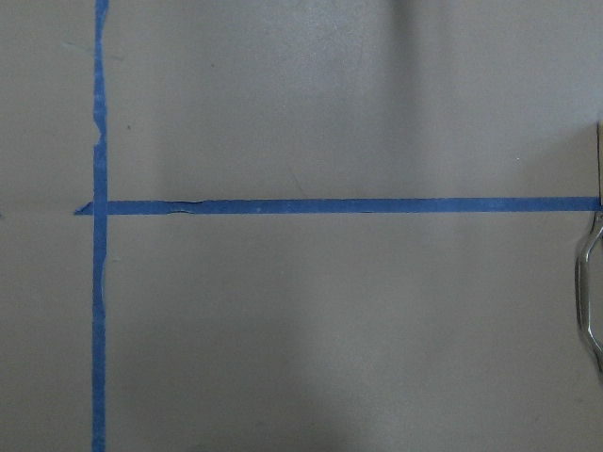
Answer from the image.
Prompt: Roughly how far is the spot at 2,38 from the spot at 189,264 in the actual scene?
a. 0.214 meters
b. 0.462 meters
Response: a

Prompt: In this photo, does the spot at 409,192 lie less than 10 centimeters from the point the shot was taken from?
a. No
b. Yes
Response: a

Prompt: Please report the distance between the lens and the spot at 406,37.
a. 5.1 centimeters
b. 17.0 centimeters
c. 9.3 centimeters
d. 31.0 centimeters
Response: d

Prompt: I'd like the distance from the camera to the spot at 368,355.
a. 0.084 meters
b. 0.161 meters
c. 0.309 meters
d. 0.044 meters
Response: c

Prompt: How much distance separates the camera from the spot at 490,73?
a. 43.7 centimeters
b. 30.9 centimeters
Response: b

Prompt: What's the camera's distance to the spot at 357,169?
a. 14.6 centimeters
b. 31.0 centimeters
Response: b

